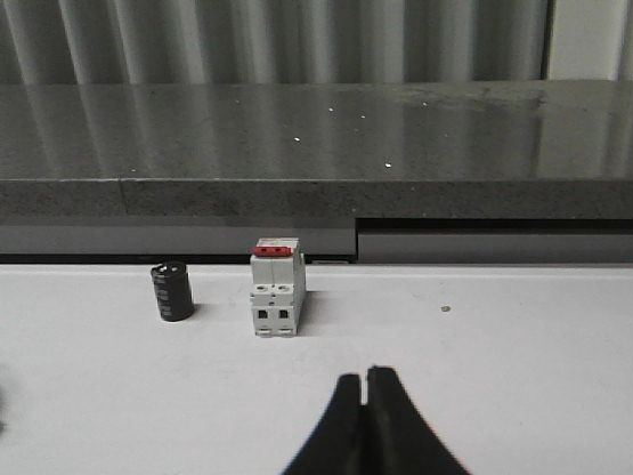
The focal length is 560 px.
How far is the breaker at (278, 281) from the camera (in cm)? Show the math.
Physical size: about 8.4 cm
Endpoints: (278, 238), (278, 336)
Size in the image = 336 - 238 = 98 px
Depth = focal length * physical size / size in the image = 560 * 8.4 / 98 = 48.0 cm
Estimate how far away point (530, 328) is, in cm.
48.3
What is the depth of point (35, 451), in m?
0.364
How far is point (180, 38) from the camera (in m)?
1.059
